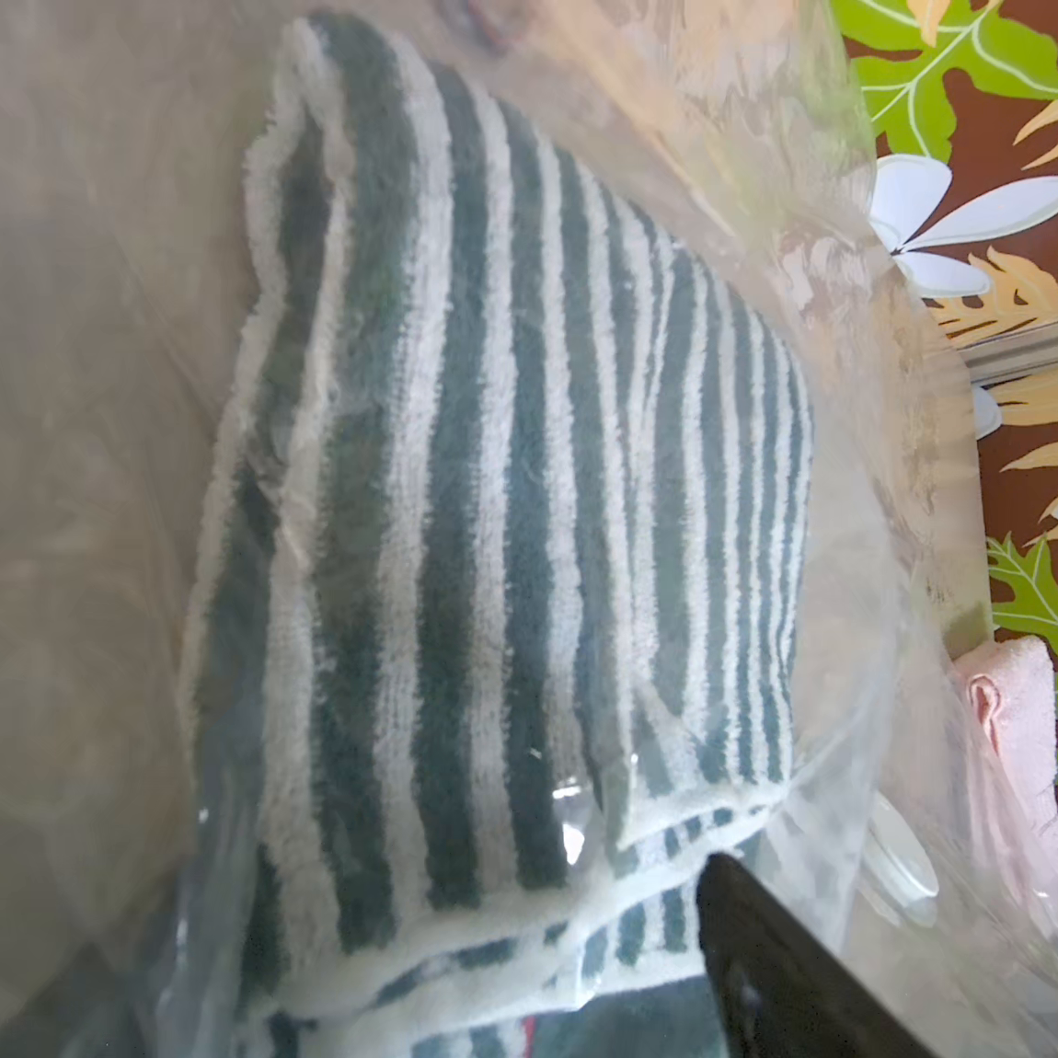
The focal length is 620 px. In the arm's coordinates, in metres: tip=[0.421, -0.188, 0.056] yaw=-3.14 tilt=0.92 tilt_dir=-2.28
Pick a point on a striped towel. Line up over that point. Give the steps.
Striped towel: pixel (501, 538)
Spot straight below the gripper: (334, 837)
Gap right in the image ≈ 0.005 m
Gap up in the image ≈ 0.052 m
Image right, in the arm's axes = (cos(yaw), sin(yaw)) = (cos(-3.14), sin(-3.14)) = (-1.000, -0.002)
Image up, in the arm's axes = (-sin(yaw), cos(yaw)) = (0.002, -1.000)
Move = gap right · image right + gap up · image up = 0.005 · (-1.000, -0.002) + 0.052 · (0.002, -1.000) = (-0.005, -0.052) m
Goal = tip + move = (0.421, -0.188) + (-0.005, -0.052) = (0.416, -0.240) m
Length of the move = √((-0.005)² + (-0.052)²) = 0.052 m
Lined up already (within 0.02 m)? 0.052 ≥ 0.02, so no
